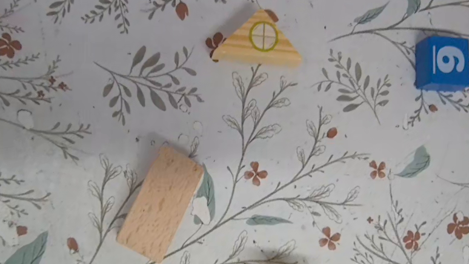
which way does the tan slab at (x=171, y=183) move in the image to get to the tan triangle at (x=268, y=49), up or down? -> up
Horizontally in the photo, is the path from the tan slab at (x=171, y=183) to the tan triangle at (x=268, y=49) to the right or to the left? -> right
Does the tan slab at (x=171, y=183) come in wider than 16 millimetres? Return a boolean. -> true
